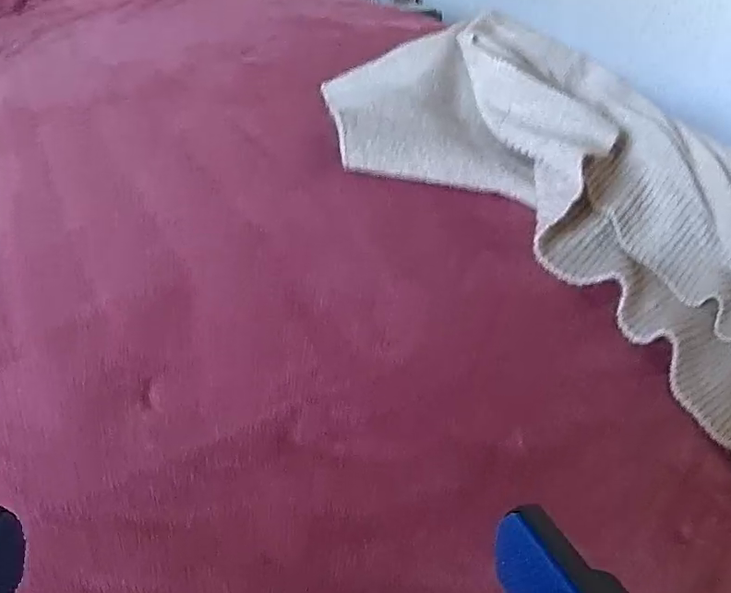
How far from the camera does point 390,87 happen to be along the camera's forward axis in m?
0.418

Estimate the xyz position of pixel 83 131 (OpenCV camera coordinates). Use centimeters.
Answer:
(-23.8, -15.0, 44.3)

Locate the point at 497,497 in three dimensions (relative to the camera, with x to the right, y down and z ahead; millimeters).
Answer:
(55, 79, 219)

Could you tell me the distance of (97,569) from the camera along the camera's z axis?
17.8cm

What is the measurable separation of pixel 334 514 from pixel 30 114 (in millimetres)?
494

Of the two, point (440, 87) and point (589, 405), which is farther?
point (440, 87)

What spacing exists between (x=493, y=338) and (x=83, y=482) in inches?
8.02

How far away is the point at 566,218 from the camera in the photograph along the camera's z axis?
348 millimetres

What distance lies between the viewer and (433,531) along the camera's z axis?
20.6 cm

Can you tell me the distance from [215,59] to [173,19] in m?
0.241

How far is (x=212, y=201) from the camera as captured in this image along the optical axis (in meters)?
0.358

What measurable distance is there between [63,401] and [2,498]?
0.183 ft

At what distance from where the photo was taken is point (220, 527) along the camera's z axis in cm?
19.9

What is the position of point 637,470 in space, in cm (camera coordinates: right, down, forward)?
(12.7, 7.5, 23.3)

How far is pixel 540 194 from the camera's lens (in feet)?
1.150

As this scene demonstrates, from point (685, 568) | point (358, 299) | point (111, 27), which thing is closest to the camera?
point (685, 568)

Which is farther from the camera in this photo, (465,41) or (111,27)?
(111,27)

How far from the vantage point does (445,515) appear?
21.2 centimetres

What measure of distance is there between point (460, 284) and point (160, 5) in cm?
78.8

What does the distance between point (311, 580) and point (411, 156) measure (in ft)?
0.925

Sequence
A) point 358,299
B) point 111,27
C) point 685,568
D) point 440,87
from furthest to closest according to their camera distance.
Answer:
point 111,27
point 440,87
point 358,299
point 685,568

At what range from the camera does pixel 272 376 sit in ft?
0.840

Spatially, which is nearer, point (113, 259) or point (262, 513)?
point (262, 513)
